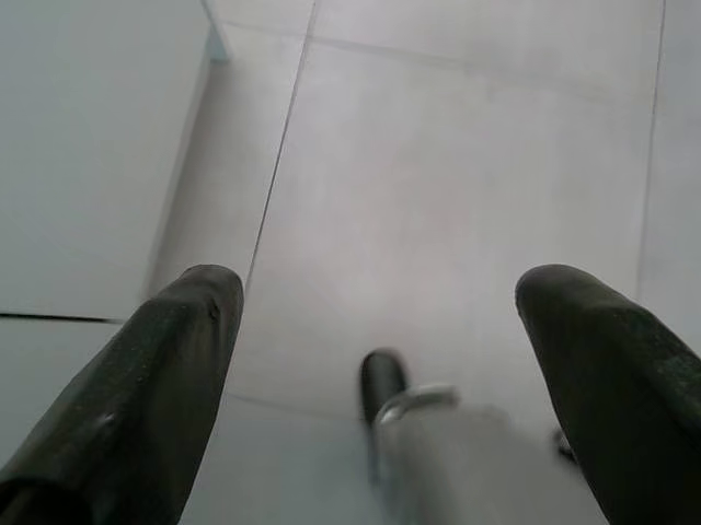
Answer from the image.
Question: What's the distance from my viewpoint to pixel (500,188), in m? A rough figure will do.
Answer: 0.68m.

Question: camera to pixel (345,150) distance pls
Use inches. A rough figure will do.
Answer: 27in.

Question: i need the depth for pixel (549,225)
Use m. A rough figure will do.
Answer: 0.67m.

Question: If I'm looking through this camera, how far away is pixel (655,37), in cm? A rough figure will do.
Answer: 72cm.

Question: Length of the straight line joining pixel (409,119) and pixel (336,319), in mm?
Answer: 330mm.

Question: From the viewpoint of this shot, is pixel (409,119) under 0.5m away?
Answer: No.

